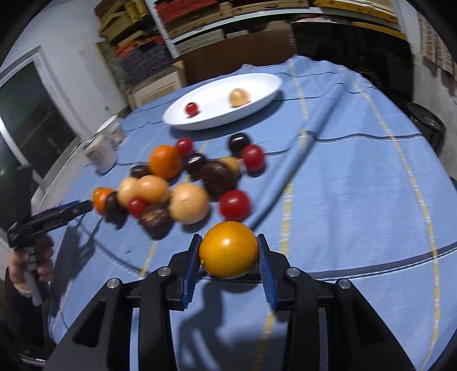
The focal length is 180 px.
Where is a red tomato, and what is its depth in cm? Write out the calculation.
Pixel: (234, 205)
Endpoints: (219, 205), (250, 205)
Size in the image = 250 - 219 = 31 px
Real size ≈ 2.6 cm
Depth = focal length * real size / size in the image = 180 * 2.6 / 31 = 15.1 cm
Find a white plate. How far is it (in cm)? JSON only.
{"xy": [210, 97], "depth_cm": 39.2}
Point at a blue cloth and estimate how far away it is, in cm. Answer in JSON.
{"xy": [365, 209], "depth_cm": 12.6}
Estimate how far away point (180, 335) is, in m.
0.11
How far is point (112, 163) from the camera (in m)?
0.35
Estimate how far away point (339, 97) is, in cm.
22.7
